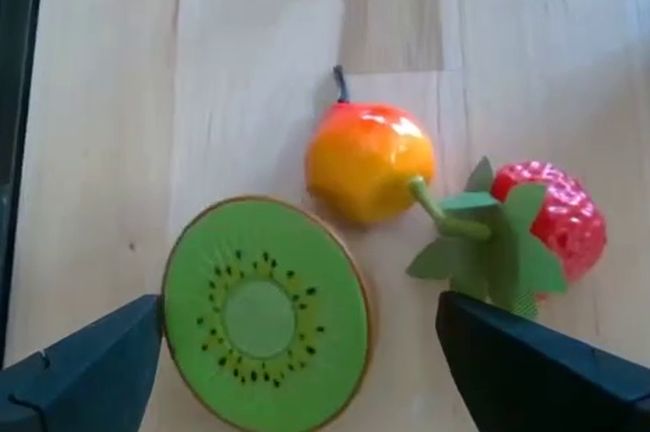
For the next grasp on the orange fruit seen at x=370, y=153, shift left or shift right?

right

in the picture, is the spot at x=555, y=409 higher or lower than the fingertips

lower

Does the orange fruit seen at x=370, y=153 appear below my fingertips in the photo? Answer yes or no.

no

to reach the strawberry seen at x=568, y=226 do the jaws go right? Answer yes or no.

yes

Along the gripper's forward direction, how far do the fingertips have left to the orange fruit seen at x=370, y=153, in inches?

about 0.4 in

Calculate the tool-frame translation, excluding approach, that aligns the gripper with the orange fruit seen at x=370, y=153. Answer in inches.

0.5 in to the right / 1.4 in up

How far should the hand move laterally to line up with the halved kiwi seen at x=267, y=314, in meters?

0.010 m to the left

